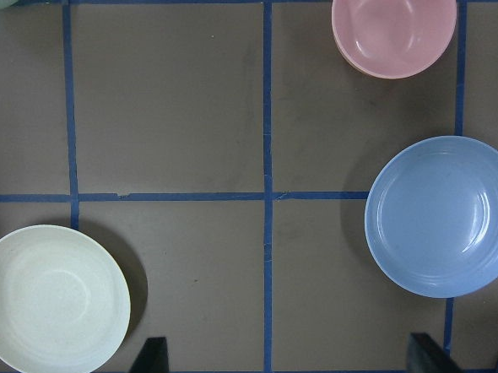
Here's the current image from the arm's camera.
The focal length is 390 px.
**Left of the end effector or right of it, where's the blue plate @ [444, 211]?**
Right.

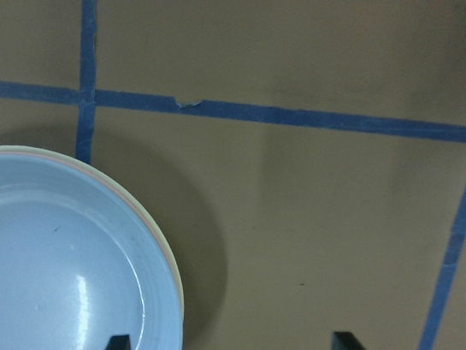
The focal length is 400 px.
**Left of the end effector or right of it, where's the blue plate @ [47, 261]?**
Left.

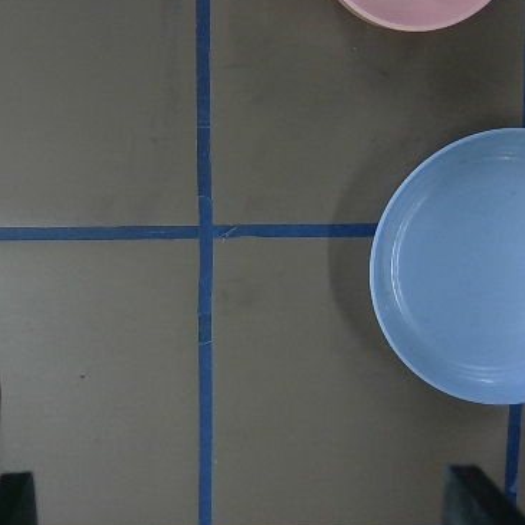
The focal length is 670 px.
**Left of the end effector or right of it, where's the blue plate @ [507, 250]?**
Right.

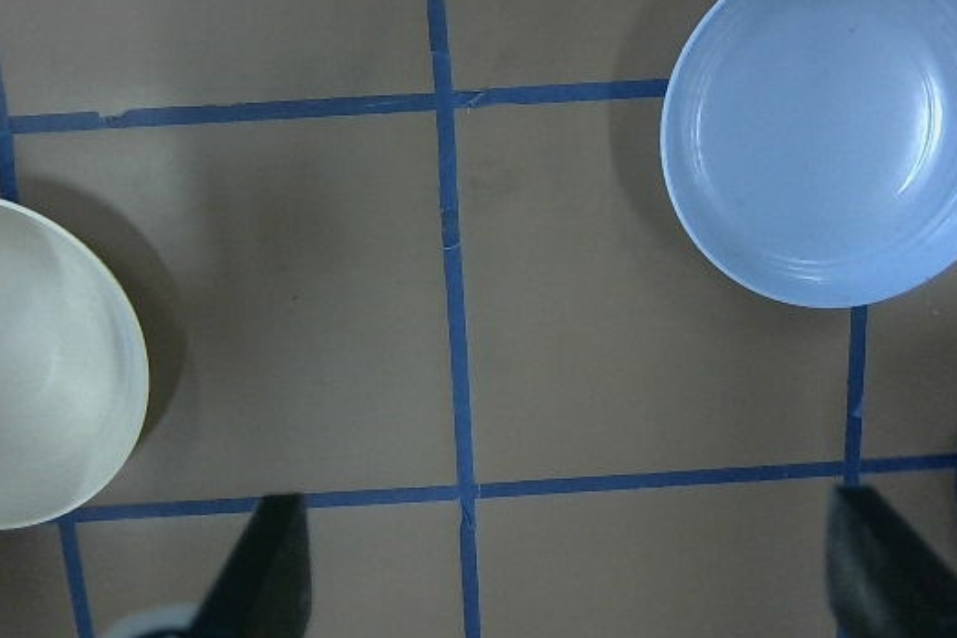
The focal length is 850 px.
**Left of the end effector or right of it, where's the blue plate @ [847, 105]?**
Right.

